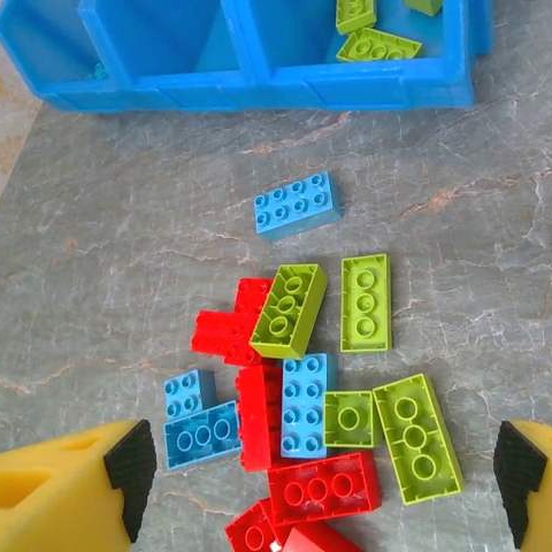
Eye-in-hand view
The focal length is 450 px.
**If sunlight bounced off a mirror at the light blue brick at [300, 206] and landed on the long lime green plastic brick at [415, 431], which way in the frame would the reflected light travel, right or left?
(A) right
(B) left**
(A)

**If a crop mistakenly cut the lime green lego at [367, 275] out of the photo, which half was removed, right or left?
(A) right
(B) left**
(A)

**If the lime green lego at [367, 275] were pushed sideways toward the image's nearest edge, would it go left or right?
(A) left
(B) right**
(B)

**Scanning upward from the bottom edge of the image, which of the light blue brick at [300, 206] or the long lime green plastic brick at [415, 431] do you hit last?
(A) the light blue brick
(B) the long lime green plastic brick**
(A)

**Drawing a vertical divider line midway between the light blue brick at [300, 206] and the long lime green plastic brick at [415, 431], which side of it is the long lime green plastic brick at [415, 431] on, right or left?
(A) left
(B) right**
(B)

